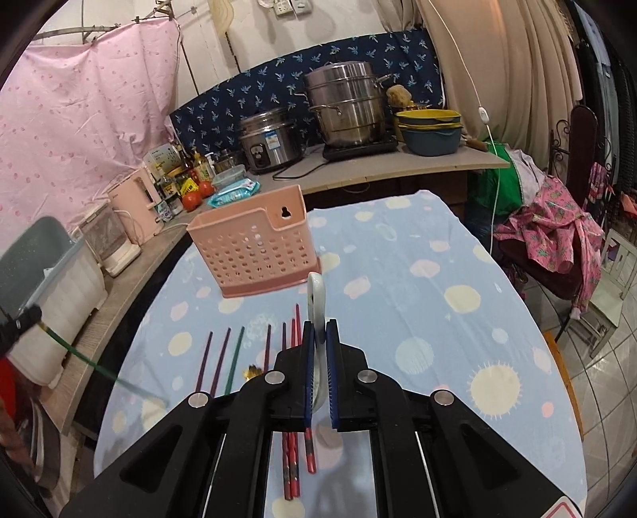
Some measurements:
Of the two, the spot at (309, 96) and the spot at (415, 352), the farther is the spot at (309, 96).
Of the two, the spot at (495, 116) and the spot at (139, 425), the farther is the spot at (495, 116).
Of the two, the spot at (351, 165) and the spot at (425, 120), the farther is the spot at (351, 165).
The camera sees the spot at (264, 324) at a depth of three hundred fifty-five millimetres.
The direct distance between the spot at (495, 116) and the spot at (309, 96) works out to eight hundred eighty-six millimetres.
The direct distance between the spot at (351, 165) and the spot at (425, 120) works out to two hundred ninety-eight millimetres.
